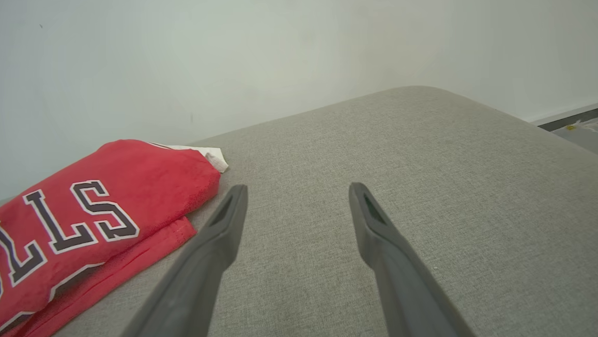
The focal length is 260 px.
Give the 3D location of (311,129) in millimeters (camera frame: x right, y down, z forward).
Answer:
(19, -58, 379)

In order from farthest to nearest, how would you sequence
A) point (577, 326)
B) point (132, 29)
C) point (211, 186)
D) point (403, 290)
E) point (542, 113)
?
1. point (542, 113)
2. point (132, 29)
3. point (211, 186)
4. point (577, 326)
5. point (403, 290)

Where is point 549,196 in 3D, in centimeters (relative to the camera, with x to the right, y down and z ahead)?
(20.5, 2.3, 19.1)

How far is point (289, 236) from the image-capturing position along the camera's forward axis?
212 millimetres

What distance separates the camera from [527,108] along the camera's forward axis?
27.98 inches

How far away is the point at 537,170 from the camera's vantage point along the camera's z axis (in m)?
0.218

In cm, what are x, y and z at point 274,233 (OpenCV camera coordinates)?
(-2.1, 5.7, 21.9)

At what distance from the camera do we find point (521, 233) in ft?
0.559

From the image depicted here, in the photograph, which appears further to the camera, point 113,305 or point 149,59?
point 149,59

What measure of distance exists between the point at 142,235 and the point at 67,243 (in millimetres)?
51

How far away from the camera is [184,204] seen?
0.240 metres

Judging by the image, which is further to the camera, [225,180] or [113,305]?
[225,180]

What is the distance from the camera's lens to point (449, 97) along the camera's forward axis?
0.405 metres

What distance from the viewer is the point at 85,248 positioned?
19.3 centimetres

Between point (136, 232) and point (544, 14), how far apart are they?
37.46 inches

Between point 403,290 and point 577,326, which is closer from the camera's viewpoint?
point 403,290

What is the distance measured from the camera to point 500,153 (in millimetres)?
247

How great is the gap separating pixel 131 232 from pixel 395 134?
0.299 meters

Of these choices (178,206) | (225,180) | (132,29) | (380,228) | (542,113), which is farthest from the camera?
(542,113)

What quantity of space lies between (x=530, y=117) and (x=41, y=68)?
48.96 inches

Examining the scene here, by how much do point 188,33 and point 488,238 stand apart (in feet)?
1.977

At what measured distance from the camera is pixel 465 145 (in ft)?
0.887

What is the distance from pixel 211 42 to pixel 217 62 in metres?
0.038
